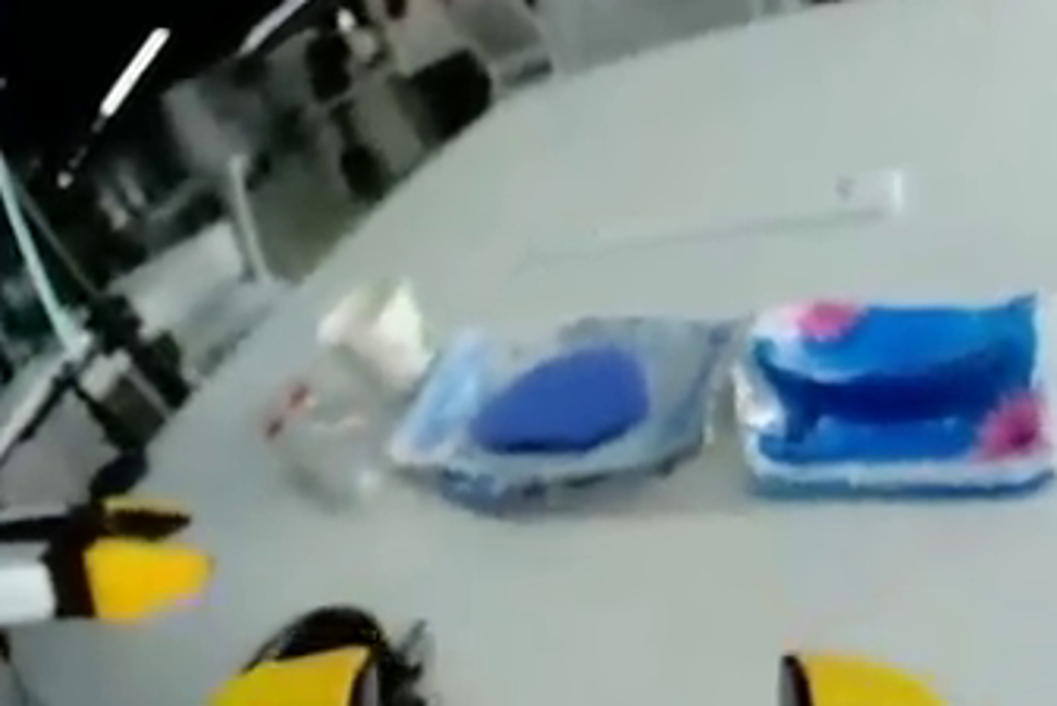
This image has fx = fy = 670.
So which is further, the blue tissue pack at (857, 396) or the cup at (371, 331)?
cup
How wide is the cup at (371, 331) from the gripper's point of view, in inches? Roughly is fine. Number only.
2
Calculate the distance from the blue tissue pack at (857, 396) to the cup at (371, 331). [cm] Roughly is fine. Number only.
27
